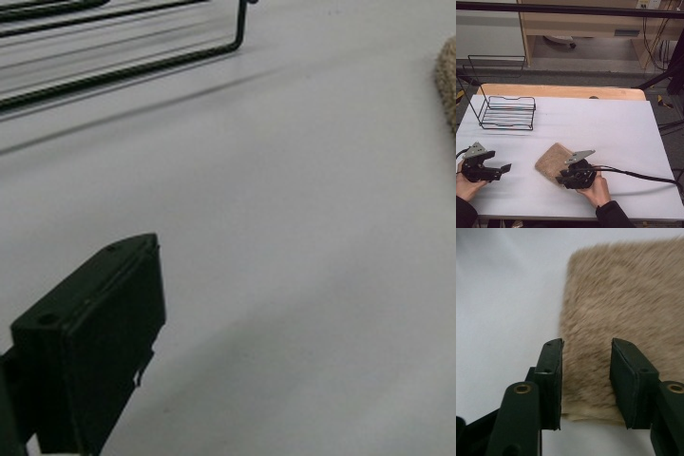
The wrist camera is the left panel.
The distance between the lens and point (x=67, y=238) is 16.1 centimetres.
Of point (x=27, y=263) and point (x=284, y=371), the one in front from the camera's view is point (x=284, y=371).
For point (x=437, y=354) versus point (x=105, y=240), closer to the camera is point (x=437, y=354).
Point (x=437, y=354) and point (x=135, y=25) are 23.3 centimetres apart.
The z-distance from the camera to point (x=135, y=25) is 24.8 centimetres.
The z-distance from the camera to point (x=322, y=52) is 24.1 centimetres.
